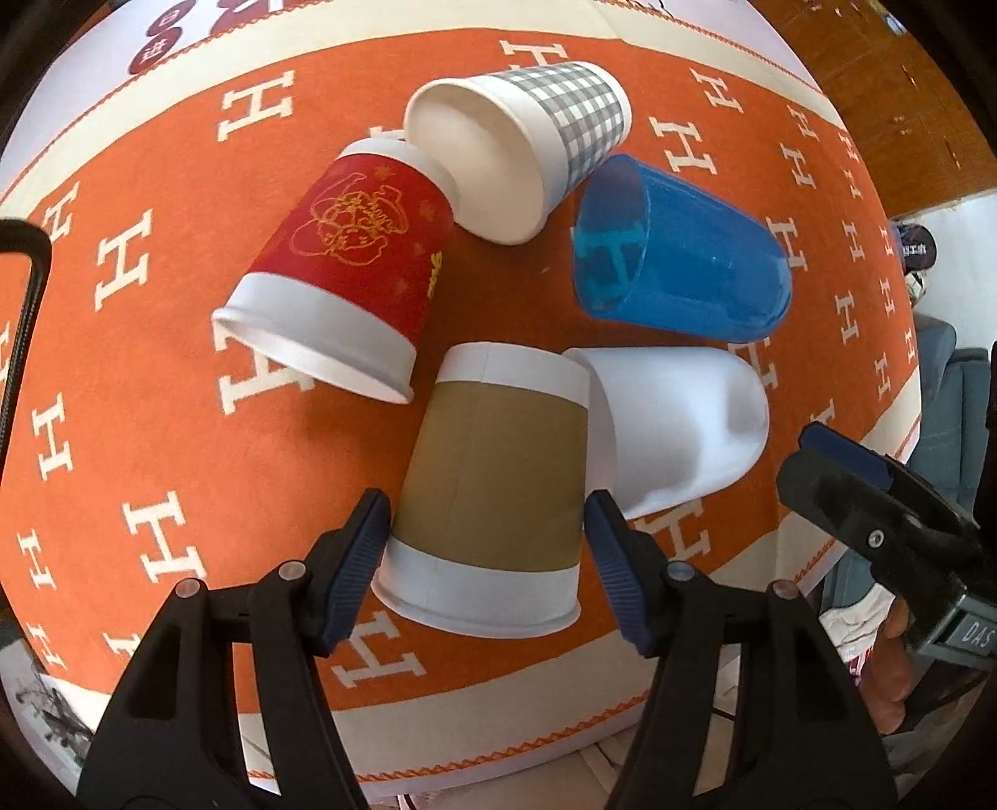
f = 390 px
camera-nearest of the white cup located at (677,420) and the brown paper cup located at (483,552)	The brown paper cup
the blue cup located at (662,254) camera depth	11.8 cm
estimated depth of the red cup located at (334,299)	9.1 cm
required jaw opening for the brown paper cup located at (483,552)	5.5 cm
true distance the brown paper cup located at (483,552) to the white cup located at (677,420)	7.8 cm
